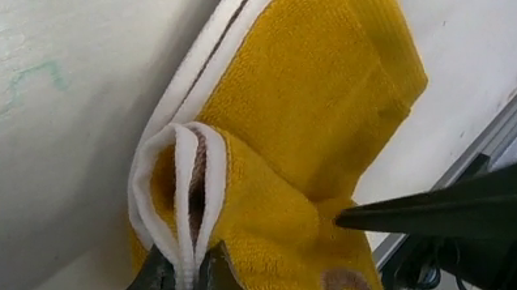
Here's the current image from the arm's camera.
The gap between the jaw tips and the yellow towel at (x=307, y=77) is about 0.071 m.
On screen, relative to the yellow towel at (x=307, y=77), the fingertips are lower.
